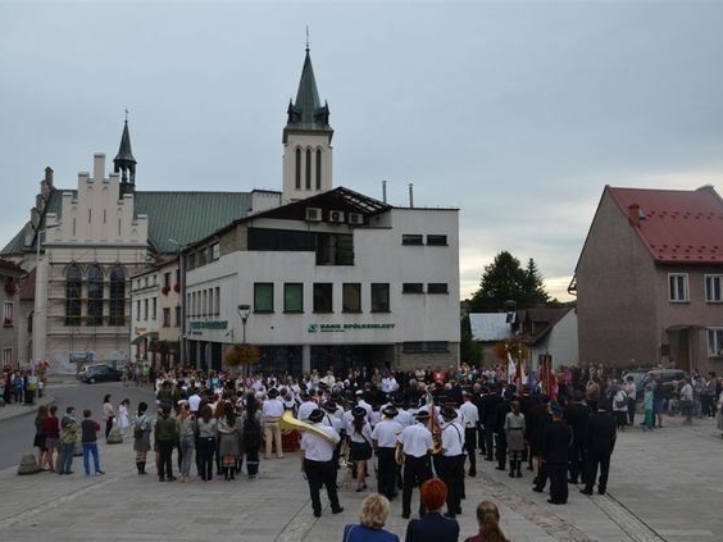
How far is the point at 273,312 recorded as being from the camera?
118 feet

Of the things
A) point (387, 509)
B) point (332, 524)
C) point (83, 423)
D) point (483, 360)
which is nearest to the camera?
point (387, 509)

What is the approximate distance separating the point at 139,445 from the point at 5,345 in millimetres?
28819

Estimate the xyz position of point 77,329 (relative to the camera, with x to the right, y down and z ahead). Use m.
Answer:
(-28.79, 5.98, 69.73)

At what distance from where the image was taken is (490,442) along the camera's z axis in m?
17.0

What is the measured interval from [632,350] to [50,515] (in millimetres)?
34372

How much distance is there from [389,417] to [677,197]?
3567 centimetres

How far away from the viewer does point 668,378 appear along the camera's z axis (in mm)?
27769

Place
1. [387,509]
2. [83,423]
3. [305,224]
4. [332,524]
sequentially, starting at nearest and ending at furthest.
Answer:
[387,509]
[332,524]
[83,423]
[305,224]

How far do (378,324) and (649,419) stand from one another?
56.3 feet

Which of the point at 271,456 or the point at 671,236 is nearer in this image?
the point at 271,456

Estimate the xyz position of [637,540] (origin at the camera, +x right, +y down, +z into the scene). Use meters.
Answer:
(3.96, 3.87, 10.10)

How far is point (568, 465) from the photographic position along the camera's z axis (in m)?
13.3

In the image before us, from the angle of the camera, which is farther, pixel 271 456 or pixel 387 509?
pixel 271 456

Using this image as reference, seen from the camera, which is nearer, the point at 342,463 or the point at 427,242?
the point at 342,463

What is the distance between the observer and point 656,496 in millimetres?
12890

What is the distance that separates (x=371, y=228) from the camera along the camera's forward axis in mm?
37748

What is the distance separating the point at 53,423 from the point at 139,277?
4964 cm

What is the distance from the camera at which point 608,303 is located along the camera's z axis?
41.7 m

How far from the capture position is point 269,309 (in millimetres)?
35944

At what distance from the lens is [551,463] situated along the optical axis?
1247 centimetres

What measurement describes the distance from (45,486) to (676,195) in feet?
128

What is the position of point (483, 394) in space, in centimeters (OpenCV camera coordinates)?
(295, 297, 1687)
